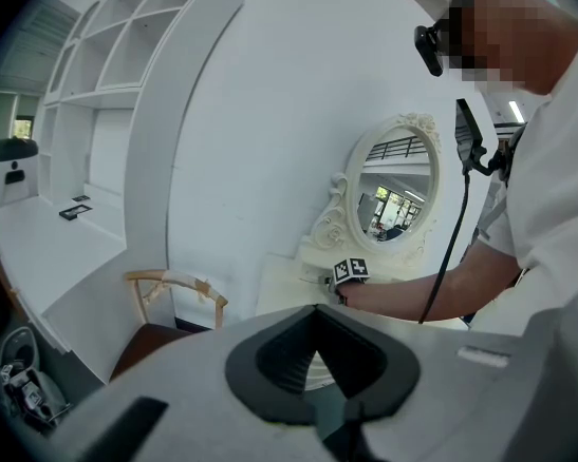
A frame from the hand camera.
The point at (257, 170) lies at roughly 67 centimeters from the camera.
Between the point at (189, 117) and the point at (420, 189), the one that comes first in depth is the point at (189, 117).
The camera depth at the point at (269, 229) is 76 centimeters.
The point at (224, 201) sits 71 centimeters from the camera.
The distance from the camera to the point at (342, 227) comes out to 69 centimeters.
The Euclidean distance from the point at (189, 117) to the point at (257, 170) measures 41 centimeters.
